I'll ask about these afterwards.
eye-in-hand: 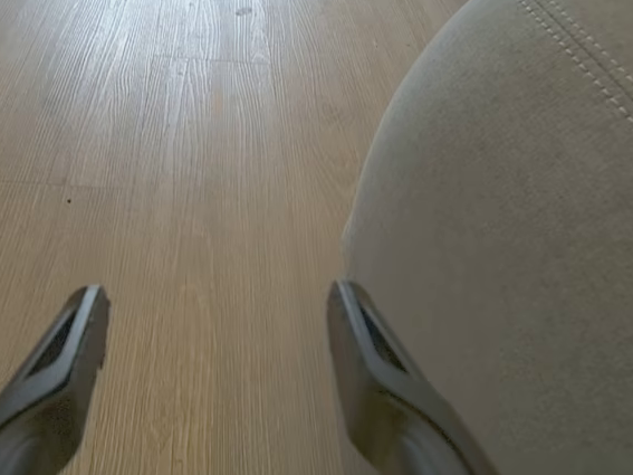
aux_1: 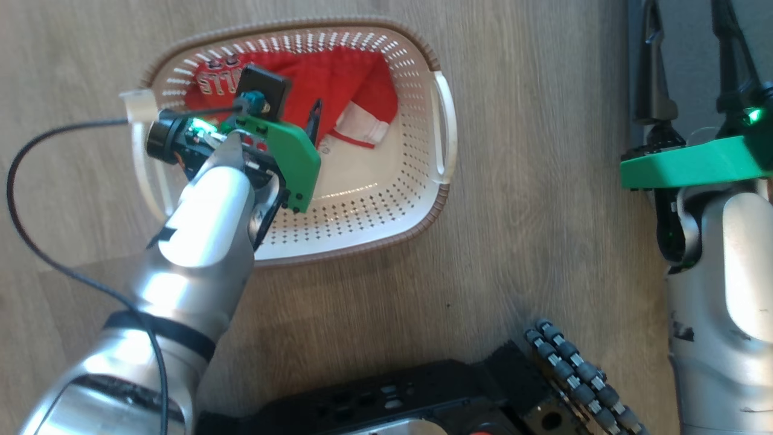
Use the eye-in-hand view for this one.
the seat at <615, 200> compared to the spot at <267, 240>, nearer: the seat at <615, 200>
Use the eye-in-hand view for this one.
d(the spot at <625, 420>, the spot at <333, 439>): 12.0in
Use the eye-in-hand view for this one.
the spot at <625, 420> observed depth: 7.2in
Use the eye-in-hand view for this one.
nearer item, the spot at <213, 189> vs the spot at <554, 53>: the spot at <554, 53>
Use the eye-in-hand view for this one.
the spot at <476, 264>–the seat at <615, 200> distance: 2.6in
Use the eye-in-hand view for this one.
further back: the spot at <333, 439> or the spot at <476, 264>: the spot at <333, 439>
